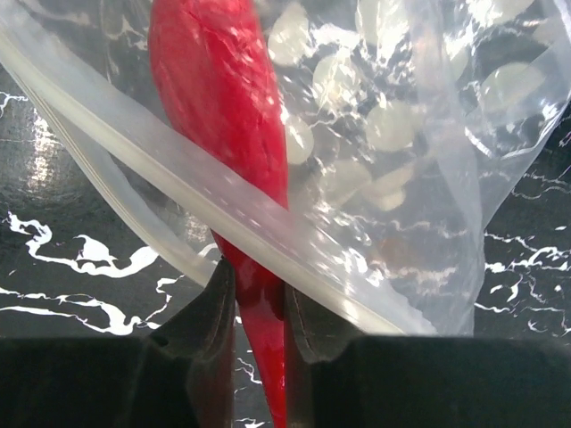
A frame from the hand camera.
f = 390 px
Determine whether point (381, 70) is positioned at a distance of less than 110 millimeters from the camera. No
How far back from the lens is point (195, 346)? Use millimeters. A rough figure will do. 70 millimeters
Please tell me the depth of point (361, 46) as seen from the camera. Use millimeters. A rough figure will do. 215 millimeters
